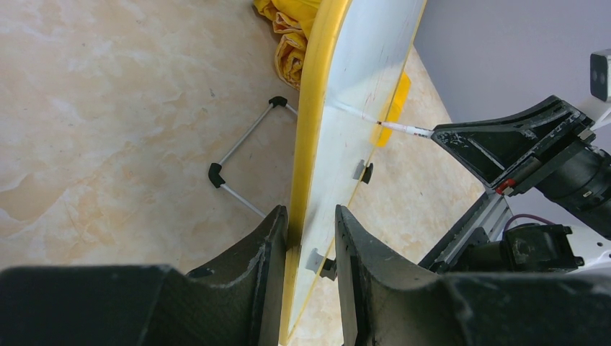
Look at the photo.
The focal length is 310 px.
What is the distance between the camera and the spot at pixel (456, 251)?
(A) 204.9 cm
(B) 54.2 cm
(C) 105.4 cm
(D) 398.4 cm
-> B
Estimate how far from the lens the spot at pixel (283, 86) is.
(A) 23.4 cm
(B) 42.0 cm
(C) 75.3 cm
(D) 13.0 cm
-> B
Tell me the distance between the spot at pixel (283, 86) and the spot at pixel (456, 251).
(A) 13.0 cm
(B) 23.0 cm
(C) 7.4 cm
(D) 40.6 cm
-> D
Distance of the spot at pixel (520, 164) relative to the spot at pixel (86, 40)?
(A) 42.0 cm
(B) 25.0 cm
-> A
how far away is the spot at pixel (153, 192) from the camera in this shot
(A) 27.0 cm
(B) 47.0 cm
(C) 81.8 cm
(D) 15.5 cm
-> A
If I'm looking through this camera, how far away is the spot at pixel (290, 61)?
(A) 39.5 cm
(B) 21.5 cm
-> A
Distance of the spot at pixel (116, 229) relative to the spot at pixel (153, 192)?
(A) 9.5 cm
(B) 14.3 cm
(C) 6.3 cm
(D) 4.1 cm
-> D
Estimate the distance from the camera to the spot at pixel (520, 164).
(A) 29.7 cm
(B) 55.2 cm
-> A
